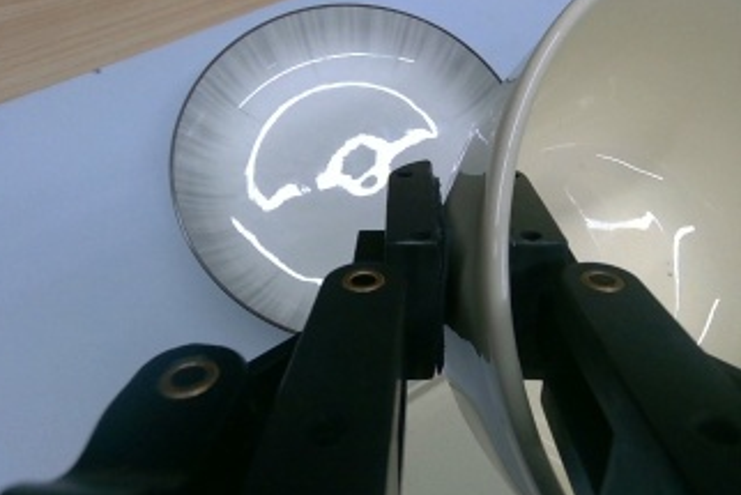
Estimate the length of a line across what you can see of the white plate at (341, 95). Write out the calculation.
True size: about 17.1 cm
Edges: (195, 252), (433, 28)
Apparent size = sqrt((433 - 195)^2 + (252 - 28)^2) = 327 px
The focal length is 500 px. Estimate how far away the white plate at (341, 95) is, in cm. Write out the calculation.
Depth = focal length * true size / apparent size = 500 * 17.1 / 327 = 26.1 cm
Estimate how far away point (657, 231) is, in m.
0.158
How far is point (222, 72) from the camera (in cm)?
25.6
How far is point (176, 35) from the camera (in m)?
0.306
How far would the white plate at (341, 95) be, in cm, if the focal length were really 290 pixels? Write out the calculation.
Depth = focal length * true size / apparent size = 290 * 17.1 / 327 = 15.2 cm
